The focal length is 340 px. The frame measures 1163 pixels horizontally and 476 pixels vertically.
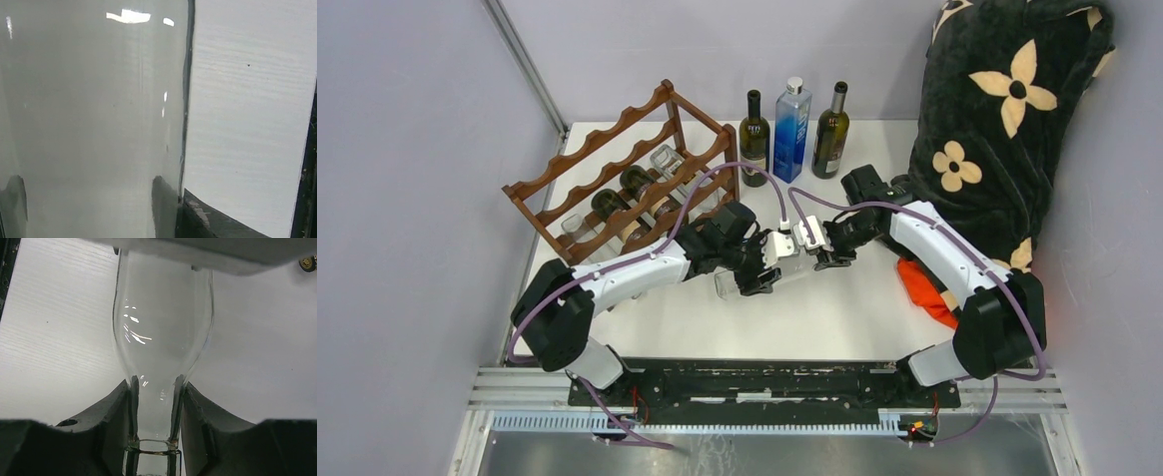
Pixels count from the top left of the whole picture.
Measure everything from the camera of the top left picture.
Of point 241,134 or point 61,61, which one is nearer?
point 61,61

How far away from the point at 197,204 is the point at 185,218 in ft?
0.04

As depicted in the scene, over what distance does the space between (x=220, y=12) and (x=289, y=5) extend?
49 millimetres

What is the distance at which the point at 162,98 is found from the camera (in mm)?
242

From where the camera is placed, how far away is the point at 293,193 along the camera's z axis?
0.859 feet

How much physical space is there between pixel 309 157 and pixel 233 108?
67 millimetres

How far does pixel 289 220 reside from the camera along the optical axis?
10.30 inches

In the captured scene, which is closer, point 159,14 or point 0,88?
point 0,88

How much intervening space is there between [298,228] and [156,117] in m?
0.13

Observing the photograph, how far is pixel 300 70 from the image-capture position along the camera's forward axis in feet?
0.86

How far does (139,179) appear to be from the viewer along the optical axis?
0.773ft

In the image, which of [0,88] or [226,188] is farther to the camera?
[226,188]

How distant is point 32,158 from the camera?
0.21 metres

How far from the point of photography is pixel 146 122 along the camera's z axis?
0.24m

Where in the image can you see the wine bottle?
(79, 108)

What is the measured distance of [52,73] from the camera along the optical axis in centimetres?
21.6

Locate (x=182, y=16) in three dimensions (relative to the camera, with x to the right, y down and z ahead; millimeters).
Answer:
(14, -70, 244)

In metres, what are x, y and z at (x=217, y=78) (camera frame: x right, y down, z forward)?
(0.039, -0.028, 0.250)
